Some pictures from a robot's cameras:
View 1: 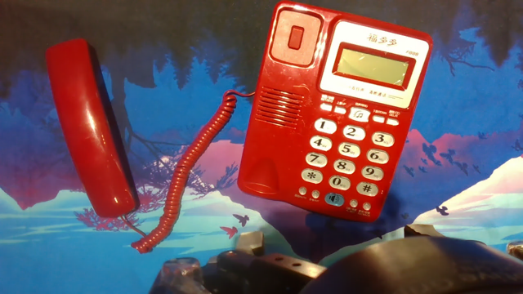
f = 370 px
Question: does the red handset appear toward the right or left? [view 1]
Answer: left

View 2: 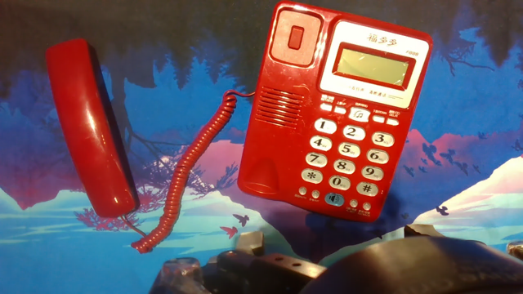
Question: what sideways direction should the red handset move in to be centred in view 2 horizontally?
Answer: right

